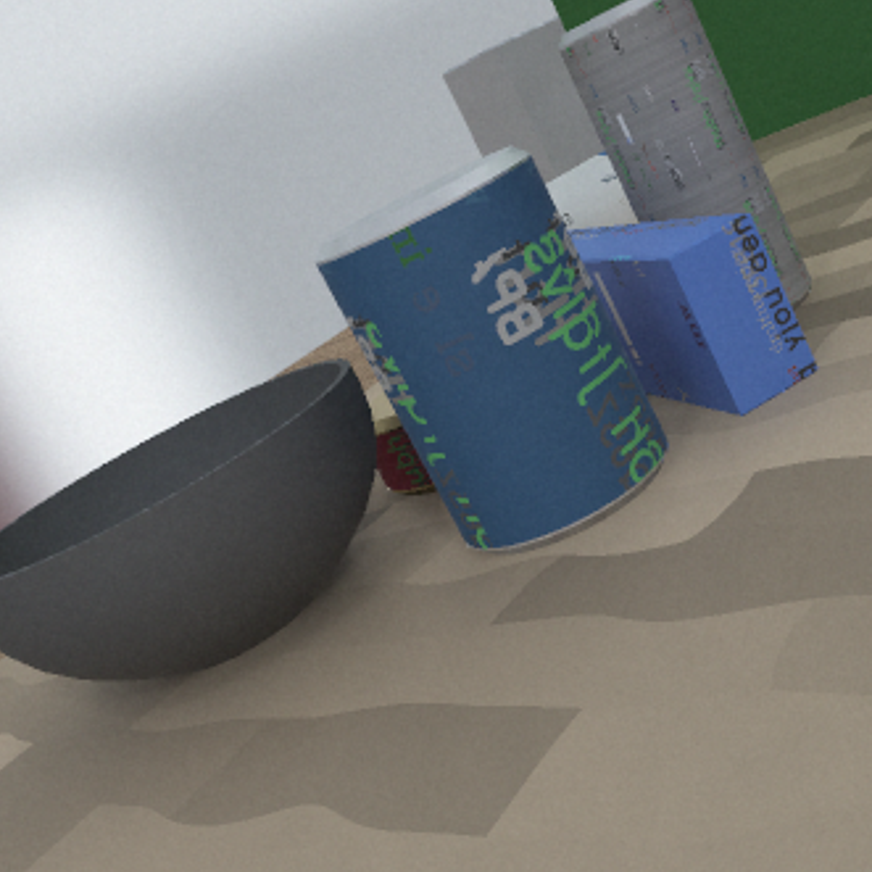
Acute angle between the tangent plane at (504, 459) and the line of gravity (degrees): 0°
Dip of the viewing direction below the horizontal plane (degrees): 13°
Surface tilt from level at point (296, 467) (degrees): 83°
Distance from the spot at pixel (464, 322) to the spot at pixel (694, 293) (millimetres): 81 mm
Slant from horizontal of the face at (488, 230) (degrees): 90°
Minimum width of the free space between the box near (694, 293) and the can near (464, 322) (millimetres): 22 mm
